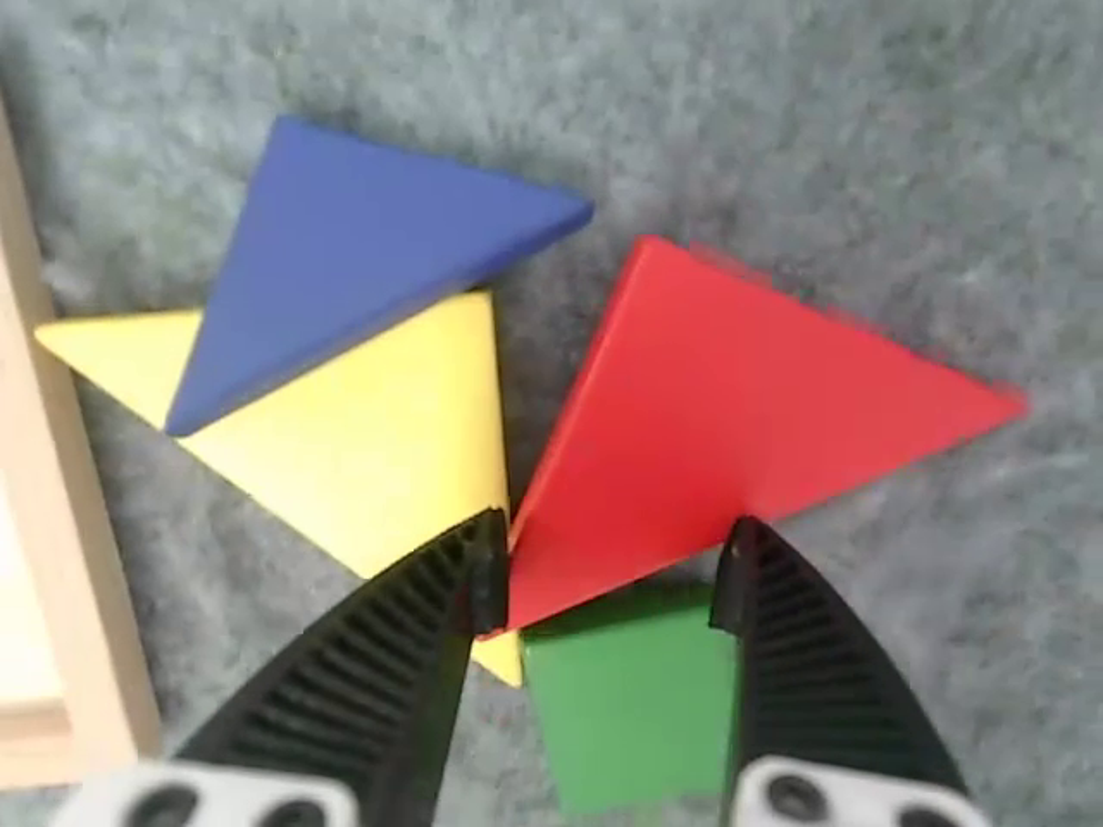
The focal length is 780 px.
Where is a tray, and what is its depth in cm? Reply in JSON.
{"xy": [52, 571], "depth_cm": 13.5}
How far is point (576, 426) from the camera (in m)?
0.120
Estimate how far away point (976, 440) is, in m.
0.134
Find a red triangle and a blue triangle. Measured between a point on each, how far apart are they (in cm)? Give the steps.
Red triangle: at (741, 433), depth ≈ 12.0 cm
Blue triangle: at (354, 250), depth ≈ 11.4 cm
Gap across the image ≈ 6.4 cm
Depth gap = 12.0 − 11.4 = 0.6 cm
Distance = √(gap across the image² + depth gap²) = √(6.4² + 0.6²) = 6.4 cm
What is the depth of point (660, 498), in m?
0.123
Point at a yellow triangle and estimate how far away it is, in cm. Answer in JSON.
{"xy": [371, 440], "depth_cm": 12.5}
